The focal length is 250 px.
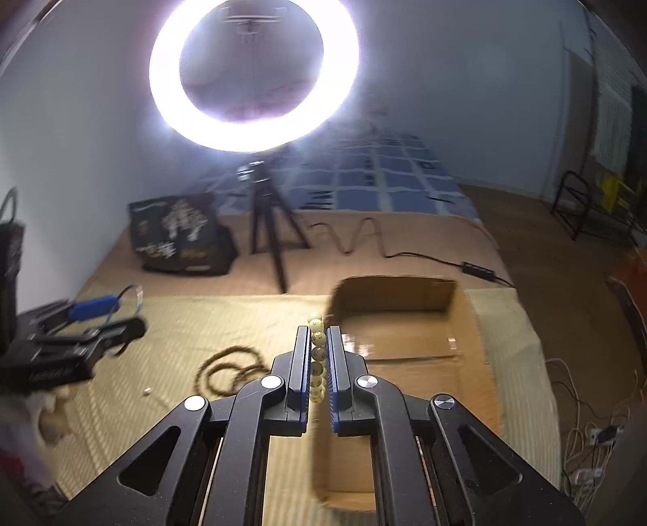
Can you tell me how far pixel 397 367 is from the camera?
0.907 feet

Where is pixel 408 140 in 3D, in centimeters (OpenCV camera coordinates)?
(48.9, -70.1, 115.9)

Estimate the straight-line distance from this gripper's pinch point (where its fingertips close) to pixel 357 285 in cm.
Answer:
19.7

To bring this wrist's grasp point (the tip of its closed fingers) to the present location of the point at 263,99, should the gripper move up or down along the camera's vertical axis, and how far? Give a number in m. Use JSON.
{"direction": "up", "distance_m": 0.250}

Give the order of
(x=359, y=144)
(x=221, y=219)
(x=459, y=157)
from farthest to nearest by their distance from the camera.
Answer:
(x=459, y=157) → (x=359, y=144) → (x=221, y=219)

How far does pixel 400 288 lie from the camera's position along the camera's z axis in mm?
316

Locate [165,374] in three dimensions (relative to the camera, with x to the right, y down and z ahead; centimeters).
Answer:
(-22.1, 15.1, 28.7)

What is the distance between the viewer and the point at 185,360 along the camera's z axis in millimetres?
305

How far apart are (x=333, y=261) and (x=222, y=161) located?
0.943 m

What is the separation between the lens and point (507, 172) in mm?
1296

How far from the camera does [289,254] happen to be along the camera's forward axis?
47.1 cm

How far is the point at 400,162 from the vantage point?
864 mm

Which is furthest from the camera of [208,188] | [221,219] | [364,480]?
[208,188]

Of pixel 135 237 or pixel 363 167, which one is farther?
pixel 363 167

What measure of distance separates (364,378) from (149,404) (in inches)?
13.24

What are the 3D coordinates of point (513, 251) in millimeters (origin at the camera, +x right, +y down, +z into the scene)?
(930, -86, 918)

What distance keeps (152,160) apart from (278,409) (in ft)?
3.039

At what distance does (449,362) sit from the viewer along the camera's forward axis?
27.0 centimetres

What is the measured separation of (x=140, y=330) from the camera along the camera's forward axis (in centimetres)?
14.9

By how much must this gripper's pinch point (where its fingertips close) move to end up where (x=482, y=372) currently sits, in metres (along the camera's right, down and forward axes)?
(0.176, 0.074, 0.081)

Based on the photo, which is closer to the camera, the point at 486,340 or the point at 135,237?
the point at 486,340

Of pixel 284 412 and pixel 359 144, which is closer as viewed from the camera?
pixel 284 412

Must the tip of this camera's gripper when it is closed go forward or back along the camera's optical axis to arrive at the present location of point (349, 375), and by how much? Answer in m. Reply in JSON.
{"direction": "back", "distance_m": 0.045}

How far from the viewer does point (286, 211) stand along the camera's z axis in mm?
408

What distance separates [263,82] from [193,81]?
0.094m

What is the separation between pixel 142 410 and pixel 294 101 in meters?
0.459

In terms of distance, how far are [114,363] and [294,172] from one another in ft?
2.534
